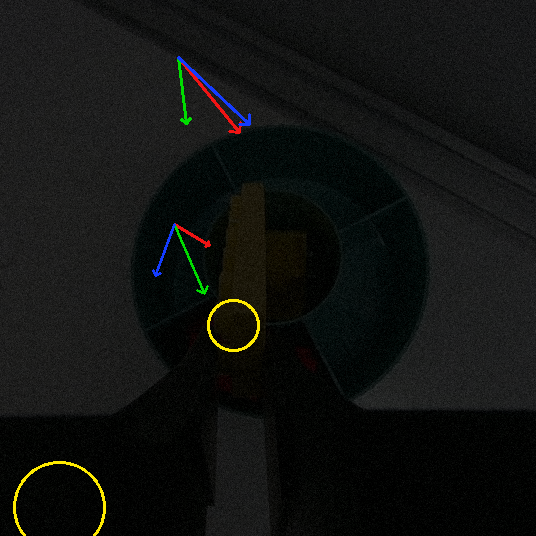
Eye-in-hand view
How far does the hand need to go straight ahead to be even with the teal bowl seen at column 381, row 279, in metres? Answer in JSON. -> {"answer_m": 0.096}
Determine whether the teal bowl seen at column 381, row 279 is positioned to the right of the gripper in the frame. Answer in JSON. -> {"answer": true}
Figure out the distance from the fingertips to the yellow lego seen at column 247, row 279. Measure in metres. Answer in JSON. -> {"answer_m": 0.027}
